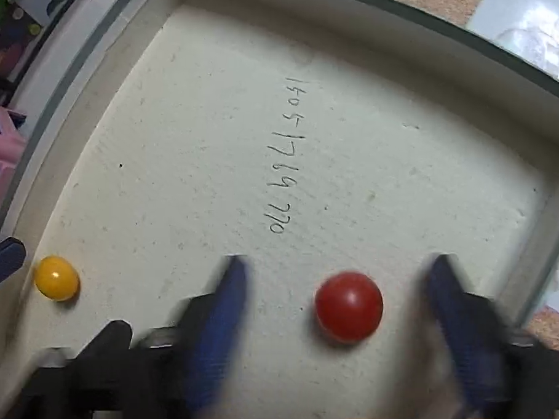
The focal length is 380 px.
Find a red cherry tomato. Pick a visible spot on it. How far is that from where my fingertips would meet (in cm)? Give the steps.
Where the fingertips would meet: pixel (340, 272), depth ≈ 12.9 cm
Red cherry tomato: pixel (347, 299), depth ≈ 11.5 cm
Ahead = object depth − fingertip depth = 11.5 − 12.9 = -1.4 cm
Right of the fingertips ≈ 0.2 cm
Down from the fingertips ≈ 0.5 cm
Straight-line distance = √(ahead² + right² + down²) = √((-1.4)² + 0.2² + 0.5²) = 1.5 cm
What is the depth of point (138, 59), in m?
0.180
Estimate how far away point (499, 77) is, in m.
0.118
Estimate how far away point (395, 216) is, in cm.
13.4
